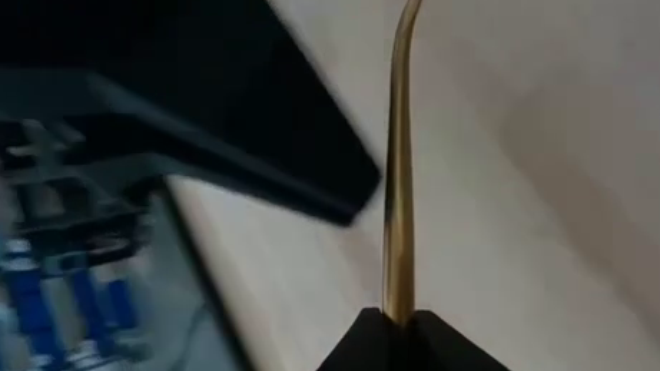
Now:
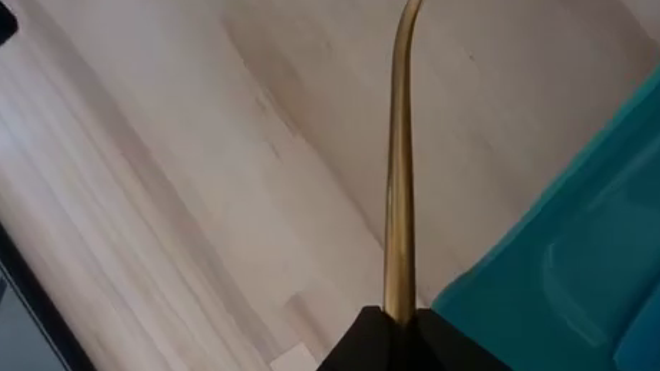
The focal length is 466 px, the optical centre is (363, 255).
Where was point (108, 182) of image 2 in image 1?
[323, 275]
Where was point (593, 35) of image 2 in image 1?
out of view
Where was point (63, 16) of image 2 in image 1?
hidden
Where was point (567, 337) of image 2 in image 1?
out of view
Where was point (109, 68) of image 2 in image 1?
hidden
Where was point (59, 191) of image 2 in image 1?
[273, 273]
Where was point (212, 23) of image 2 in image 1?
[471, 126]
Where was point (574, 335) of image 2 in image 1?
out of view
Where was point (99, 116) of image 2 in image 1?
hidden
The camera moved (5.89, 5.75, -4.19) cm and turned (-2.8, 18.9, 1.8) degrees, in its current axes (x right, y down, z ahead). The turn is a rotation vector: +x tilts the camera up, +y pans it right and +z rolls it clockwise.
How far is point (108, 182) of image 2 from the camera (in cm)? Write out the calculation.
In image 1: (323, 275)
Lens distortion: small
Without the rotation = (323, 275) rotated by (2.8, -18.9, -1.8) degrees = (158, 257)
Shift in y = 257 - 182 = 75 px
Pixels from centre = 257 - 255 = 2 px
Depth = (focal length * move down - pixels from centre * move ahead) / shift = (466 * 5.75 - 2 * (-4.19)) / 75 = (2679.5 - (-8.38)) / 75 = 2687.88 / 75 = 35.8 cm
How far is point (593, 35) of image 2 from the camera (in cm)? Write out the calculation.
In image 1: out of view, so can't triangulate
Depth ≈ 16.2 cm
